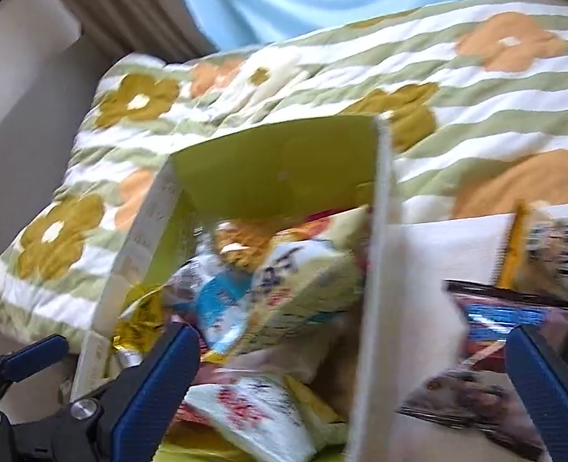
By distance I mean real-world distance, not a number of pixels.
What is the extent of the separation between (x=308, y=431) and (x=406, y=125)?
0.638 metres

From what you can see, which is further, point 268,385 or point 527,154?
point 527,154

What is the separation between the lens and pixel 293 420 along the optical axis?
0.234m

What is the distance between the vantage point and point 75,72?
1266 mm

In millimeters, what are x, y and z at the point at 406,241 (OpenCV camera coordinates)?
(124, 11, 373)

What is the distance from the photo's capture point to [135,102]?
3.802ft

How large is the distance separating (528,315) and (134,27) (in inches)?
63.03

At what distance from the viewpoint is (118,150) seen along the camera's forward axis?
1032 millimetres

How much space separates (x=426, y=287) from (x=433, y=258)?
0.032m

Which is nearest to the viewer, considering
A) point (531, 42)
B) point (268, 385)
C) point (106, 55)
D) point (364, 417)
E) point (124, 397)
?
point (124, 397)

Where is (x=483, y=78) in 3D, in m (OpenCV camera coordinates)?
(0.431, -0.341, 0.710)

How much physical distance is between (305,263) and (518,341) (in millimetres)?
163

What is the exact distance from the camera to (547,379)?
0.072 m

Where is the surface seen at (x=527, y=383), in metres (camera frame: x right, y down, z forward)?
(0.065, 0.043, 0.083)

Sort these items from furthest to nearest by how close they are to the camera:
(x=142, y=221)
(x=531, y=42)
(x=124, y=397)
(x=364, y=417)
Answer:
1. (x=531, y=42)
2. (x=142, y=221)
3. (x=364, y=417)
4. (x=124, y=397)

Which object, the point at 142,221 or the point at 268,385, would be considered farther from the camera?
the point at 142,221

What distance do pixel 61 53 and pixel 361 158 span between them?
1478mm

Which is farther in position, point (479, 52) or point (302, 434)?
point (479, 52)

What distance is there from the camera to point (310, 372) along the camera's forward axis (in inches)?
10.55

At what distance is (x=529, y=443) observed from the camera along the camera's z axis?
0.185m

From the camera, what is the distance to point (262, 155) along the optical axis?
1.295ft

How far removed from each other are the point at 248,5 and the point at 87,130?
0.795m

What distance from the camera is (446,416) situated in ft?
0.745
